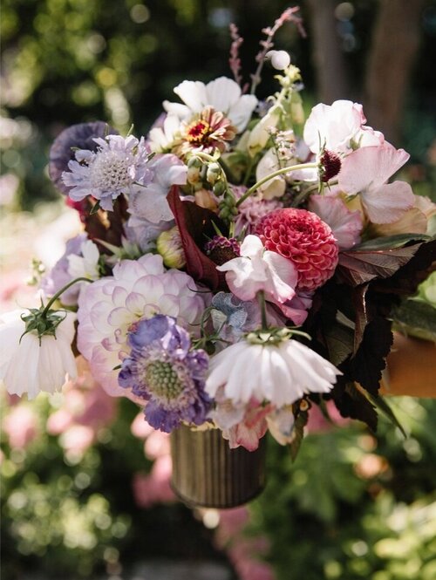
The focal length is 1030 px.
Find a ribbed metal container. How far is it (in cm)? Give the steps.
Pixel: (214, 469)
Edges: (171, 454), (263, 486)
Apparent span = sqrt((263 - 171)**2 + (486 - 454)**2) = 97 px
Real span ~ 8.5 cm
Depth = focal length * real span / apparent span = 1030 * 8.5 / 97 = 90.3 cm
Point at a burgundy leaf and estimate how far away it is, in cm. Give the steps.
Pixel: (197, 238)
Edges: (174, 186), (214, 289)
Apparent span = sqrt((214 - 174)**2 + (289 - 186)**2) = 110 px
Real span ~ 7.6 cm
Depth = focal length * real span / apparent span = 1030 * 7.6 / 110 = 71.2 cm
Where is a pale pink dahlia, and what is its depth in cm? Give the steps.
Pixel: (128, 308)
Edges: (83, 353), (179, 271)
Apparent span = sqrt((179 - 83)**2 + (353 - 271)**2) = 126 px
Real span ~ 8.6 cm
Depth = focal length * real span / apparent span = 1030 * 8.6 / 126 = 70.3 cm
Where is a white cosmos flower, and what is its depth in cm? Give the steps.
Pixel: (269, 371)
Edges: (209, 373), (340, 371)
Apparent span = sqrt((340 - 209)**2 + (373 - 371)**2) = 131 px
Real span ~ 7.8 cm
Depth = focal length * real span / apparent span = 1030 * 7.8 / 131 = 61.3 cm
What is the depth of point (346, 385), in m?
0.738
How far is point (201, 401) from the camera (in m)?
0.629
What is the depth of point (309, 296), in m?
0.717
